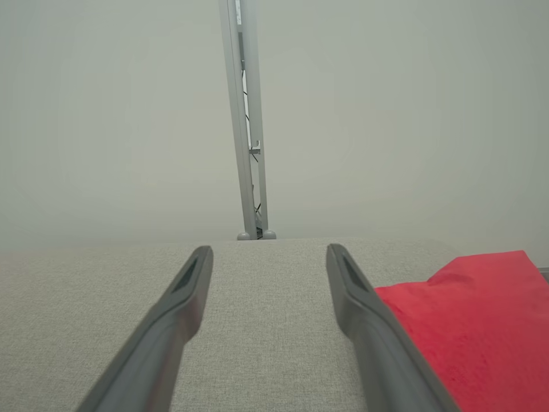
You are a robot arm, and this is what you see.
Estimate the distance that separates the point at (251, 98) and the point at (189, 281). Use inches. 27.3 inches
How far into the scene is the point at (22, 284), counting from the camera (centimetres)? 42.7 centimetres
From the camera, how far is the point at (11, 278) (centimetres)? 44.8 centimetres
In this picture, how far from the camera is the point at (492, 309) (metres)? 0.254 metres
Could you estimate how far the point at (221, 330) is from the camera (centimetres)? 31.4 centimetres
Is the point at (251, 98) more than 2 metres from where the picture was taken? No
